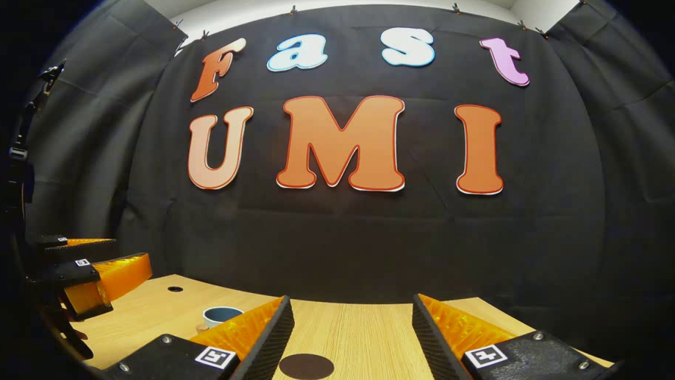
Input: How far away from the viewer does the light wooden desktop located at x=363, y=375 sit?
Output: It's about 26.3 cm away.
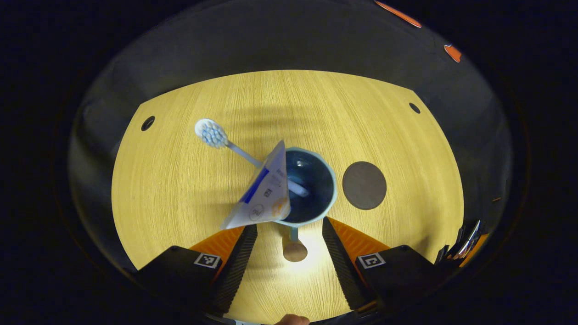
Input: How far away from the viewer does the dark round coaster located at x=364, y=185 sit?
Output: It's about 27.6 cm away.
